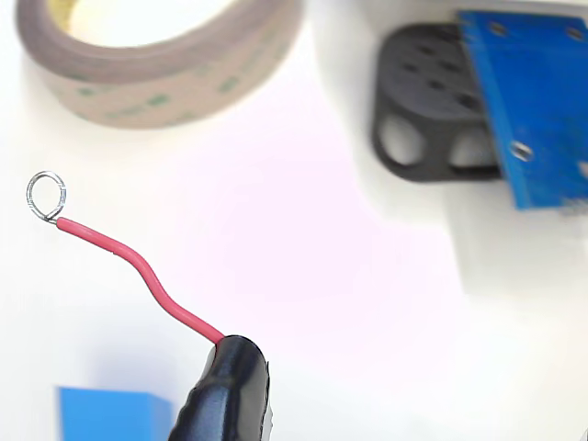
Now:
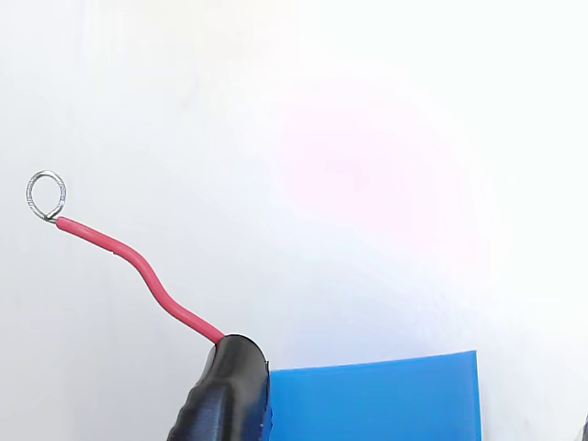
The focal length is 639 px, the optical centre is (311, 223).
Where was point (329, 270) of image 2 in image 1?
[109, 341]
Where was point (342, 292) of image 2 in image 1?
[114, 354]
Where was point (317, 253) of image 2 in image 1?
[104, 331]
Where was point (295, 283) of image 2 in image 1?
[91, 346]
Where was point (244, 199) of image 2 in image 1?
[72, 298]
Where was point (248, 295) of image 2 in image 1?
[68, 350]
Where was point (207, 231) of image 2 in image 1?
[52, 313]
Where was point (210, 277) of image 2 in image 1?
[51, 338]
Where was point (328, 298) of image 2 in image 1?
[107, 356]
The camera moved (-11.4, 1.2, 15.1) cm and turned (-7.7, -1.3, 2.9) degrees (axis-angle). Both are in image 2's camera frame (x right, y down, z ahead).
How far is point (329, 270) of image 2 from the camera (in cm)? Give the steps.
In image 1: (109, 341)
Lens distortion: too large to triangulate
Depth: about 20.8 cm
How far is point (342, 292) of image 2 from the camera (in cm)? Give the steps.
In image 1: (114, 354)
Lens distortion: too large to triangulate
Depth: about 20.6 cm
